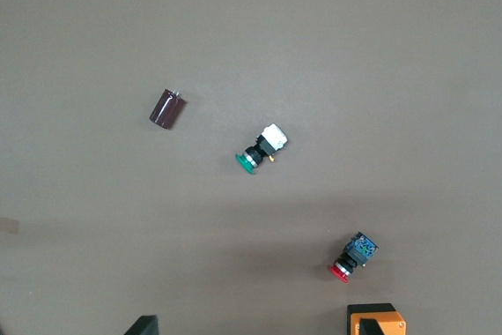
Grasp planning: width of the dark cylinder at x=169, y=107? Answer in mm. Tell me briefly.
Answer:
Something like 31 mm.
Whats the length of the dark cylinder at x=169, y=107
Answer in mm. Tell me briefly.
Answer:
Around 54 mm, longest side.
